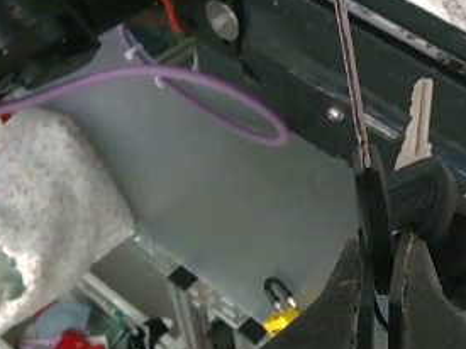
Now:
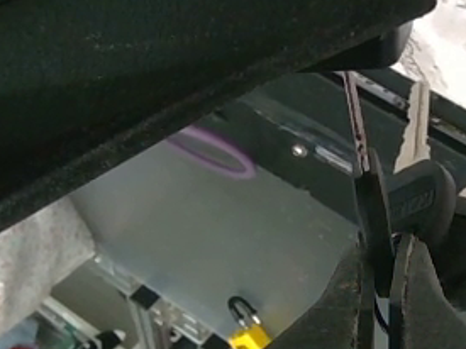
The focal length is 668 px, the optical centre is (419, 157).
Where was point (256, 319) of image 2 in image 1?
[292, 302]
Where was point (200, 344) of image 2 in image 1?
[237, 328]
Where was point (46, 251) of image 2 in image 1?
[84, 226]
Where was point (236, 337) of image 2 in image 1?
[272, 321]
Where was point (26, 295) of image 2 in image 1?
[63, 270]
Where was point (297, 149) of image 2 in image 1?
[333, 113]
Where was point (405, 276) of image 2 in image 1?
on the gripper
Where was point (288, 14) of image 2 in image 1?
moved
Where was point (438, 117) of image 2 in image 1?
out of view
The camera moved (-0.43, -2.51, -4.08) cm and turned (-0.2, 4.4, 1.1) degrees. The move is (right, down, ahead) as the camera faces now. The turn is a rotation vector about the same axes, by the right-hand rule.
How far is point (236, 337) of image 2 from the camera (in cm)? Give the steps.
Match in image 1: (272, 321)
Lens distortion: small
With the camera's turn undone = (272, 321) rotated by (0.2, -4.4, -1.1) degrees = (221, 325)
Shift in x = 221 - 236 = -15 px
Pixels from centre = 221 - 419 = -198 px
Depth = (focal length * move right - pixels from centre * move ahead) / shift = (668 * (-0.43) - (-198) * (-4.08)) / (-15) = (-287.24 - 807.84) / (-15) = -1095.08 / (-15) = 73.0 cm
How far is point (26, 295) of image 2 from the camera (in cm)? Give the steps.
Match in image 1: (63, 270)
Lens distortion: too large to triangulate
Depth: about 74.7 cm
